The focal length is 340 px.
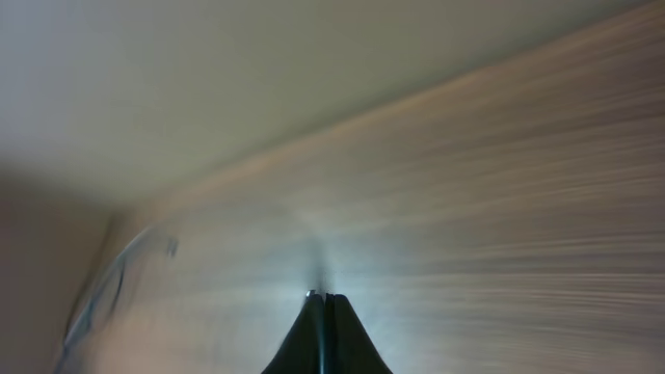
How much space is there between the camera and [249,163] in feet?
1.981

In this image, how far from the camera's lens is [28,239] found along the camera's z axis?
2.708ft

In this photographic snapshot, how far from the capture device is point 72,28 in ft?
1.349

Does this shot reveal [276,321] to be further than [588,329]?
Yes

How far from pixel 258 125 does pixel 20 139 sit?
0.532 metres

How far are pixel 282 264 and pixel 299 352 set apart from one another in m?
0.392

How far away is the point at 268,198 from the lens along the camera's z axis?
0.525m

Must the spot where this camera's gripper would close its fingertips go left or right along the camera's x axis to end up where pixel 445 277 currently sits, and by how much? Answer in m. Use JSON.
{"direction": "right", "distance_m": 0.105}

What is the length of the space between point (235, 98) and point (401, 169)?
265 mm

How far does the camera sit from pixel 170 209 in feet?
2.396

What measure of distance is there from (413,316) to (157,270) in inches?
21.19

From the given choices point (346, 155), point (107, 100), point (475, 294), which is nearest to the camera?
point (475, 294)

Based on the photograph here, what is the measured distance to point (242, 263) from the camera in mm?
495

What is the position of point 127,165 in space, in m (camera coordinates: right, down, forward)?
(-0.433, -0.044, 0.718)

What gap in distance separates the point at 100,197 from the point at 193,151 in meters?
0.456

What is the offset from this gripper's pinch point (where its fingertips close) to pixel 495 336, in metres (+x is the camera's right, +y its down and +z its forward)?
(0.130, 0.082, 0.166)

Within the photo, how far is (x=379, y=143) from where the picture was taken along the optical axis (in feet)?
1.395

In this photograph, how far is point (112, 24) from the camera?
1.308 feet

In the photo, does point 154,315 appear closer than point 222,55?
No

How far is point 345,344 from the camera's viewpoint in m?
0.065

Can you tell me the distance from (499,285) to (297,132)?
0.367m

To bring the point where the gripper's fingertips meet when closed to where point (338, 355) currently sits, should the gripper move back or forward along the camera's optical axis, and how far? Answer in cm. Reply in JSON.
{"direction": "back", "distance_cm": 3.2}

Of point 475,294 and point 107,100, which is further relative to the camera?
point 107,100

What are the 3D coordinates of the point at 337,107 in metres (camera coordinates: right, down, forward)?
(0.011, -0.112, 0.480)

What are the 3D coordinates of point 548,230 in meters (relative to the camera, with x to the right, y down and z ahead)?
(0.176, 0.035, 0.269)

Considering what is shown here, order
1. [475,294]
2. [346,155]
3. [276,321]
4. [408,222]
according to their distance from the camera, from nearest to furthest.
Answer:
[475,294] → [408,222] → [276,321] → [346,155]

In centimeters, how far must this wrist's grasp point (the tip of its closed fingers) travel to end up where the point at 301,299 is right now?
32.0
